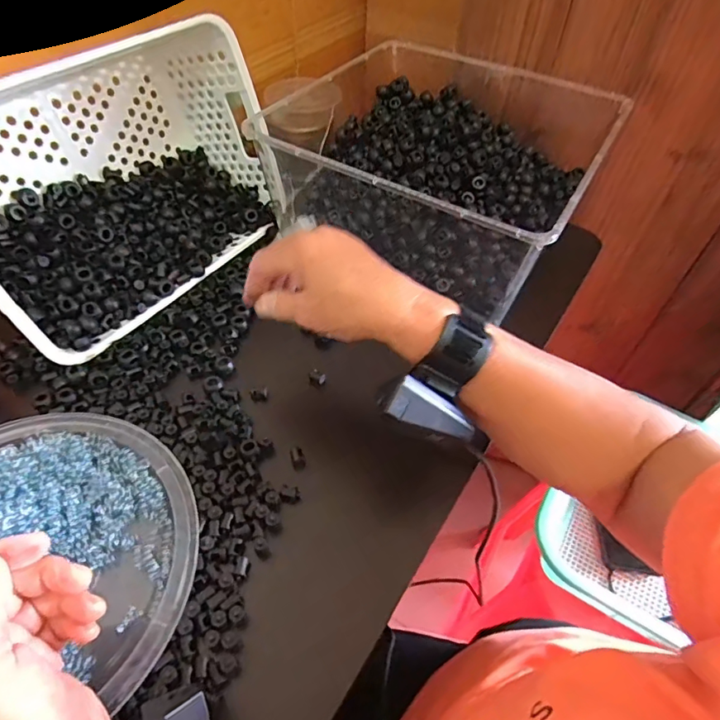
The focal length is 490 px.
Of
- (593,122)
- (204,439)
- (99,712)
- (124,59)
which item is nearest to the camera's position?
(99,712)

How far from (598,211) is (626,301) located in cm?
17.2

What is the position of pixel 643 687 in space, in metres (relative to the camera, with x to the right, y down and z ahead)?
(0.113, 0.130, 0.194)

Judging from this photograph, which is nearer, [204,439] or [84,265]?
[204,439]

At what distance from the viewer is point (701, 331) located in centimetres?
80.1

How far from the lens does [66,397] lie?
1.373 feet

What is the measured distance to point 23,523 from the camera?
1.099 feet

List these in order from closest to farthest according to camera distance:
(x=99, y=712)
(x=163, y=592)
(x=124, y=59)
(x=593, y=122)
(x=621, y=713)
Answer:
(x=621, y=713)
(x=99, y=712)
(x=163, y=592)
(x=124, y=59)
(x=593, y=122)

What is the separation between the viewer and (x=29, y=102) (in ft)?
1.489

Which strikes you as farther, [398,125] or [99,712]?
[398,125]

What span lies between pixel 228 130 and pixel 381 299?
355mm

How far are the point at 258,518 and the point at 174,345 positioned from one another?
0.636 feet

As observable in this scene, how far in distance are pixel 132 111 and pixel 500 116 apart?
0.446 meters

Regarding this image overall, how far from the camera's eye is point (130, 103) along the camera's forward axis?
0.525 m

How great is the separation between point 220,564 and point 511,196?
1.553 feet

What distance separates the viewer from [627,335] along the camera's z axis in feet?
2.762

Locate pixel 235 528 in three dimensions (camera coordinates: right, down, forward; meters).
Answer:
(-0.089, 0.121, 0.353)

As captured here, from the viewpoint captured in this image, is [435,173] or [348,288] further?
[435,173]

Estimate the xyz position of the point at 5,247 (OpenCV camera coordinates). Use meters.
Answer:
(-0.318, -0.101, 0.443)

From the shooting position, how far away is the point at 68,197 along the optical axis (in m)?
0.485

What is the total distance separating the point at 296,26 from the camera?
722mm

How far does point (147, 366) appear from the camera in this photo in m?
0.443

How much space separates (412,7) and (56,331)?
0.762 m
